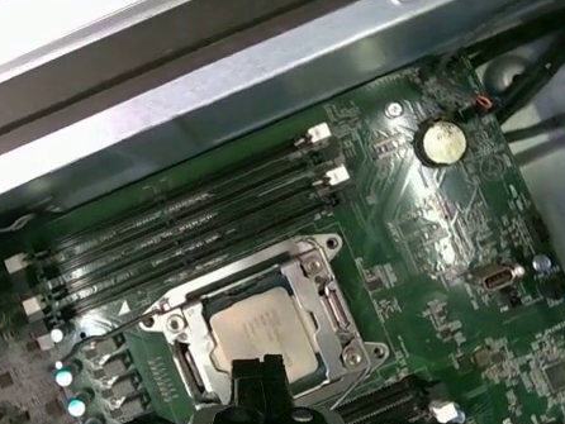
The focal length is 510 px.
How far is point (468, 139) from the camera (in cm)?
23.4
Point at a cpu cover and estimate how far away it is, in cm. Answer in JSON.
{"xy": [324, 308], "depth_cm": 23.0}
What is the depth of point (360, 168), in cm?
23.8
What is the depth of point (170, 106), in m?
0.09
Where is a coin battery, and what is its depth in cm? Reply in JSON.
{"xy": [442, 141], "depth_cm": 23.2}
